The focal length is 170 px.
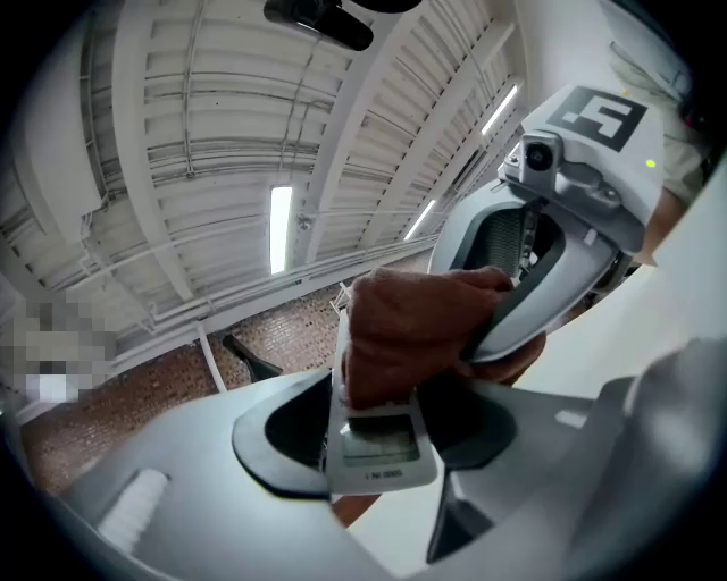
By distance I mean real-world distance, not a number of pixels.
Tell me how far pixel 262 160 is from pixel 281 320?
2221 mm

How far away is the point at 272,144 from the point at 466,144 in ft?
13.132

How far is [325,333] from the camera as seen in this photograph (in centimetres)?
275.1

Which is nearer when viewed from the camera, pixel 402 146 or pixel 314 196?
pixel 314 196

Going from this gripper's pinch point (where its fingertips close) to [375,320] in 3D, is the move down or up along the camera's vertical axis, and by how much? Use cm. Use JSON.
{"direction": "up", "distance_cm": 3.7}

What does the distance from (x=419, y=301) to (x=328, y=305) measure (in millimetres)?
3105

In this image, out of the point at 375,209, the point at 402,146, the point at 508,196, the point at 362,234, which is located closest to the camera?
the point at 508,196

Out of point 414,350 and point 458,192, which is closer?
point 414,350

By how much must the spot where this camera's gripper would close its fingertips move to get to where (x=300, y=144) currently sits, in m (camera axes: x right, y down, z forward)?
(-0.751, -1.621, 1.395)

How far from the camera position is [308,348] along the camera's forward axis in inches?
98.03

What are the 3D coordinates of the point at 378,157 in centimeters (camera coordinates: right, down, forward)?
(16.2, -199.5, 227.6)

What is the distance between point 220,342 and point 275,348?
818 millimetres

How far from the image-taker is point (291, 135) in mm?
1360

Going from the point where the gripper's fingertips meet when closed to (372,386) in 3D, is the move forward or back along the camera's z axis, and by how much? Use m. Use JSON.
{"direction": "back", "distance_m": 0.031}

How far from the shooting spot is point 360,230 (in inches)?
142.94

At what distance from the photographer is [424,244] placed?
5643 millimetres

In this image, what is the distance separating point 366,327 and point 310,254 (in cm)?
277.0

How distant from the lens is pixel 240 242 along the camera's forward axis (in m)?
1.980

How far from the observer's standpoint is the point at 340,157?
5.338 feet

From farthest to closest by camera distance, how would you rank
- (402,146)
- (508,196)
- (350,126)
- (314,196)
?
(402,146) > (314,196) > (350,126) > (508,196)

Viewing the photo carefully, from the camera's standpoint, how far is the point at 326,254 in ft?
11.510

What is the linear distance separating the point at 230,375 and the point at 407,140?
435.2 cm

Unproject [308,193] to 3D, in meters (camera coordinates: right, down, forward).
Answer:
(-0.788, -1.239, 2.048)

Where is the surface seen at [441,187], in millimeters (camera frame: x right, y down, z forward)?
(1819, -2482, 3772)

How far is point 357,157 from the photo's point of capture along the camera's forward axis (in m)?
2.074

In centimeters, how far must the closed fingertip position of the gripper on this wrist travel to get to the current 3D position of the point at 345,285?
347.4

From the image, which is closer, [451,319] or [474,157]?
[451,319]
